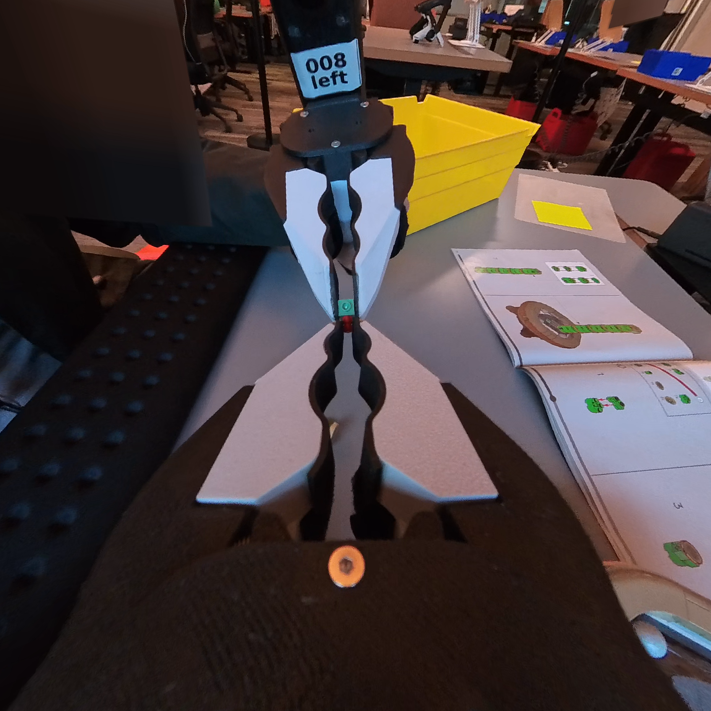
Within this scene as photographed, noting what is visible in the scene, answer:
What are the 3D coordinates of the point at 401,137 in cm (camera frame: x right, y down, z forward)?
(2.8, -13.4, 18.8)

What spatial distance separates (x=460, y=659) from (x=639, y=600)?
5.53 inches

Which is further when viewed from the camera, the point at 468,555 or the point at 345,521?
the point at 345,521

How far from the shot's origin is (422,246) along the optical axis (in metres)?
0.396

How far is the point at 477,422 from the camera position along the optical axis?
0.271 feet

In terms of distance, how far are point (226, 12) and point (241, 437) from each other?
4.727 metres

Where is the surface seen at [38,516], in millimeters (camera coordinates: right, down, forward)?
(-160, 81, 154)

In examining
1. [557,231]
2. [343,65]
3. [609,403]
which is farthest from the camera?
[557,231]

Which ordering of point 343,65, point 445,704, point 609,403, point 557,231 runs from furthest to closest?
1. point 557,231
2. point 609,403
3. point 343,65
4. point 445,704

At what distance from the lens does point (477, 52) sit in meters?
1.370

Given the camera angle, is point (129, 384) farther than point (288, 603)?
Yes

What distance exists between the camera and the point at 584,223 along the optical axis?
475 mm

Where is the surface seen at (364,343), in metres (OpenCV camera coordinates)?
(0.003, -0.005, 0.119)

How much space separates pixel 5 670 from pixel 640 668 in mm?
210

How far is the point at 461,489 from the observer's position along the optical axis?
2.62 inches

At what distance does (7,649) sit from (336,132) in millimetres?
296

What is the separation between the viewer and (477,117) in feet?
1.607

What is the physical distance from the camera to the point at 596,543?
18.6 centimetres

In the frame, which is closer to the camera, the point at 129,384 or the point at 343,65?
the point at 343,65

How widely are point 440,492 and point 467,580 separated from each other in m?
0.018

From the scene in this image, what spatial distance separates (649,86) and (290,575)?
3.222 metres

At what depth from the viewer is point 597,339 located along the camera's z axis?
0.973 feet

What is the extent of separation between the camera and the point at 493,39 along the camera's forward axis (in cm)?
436.0
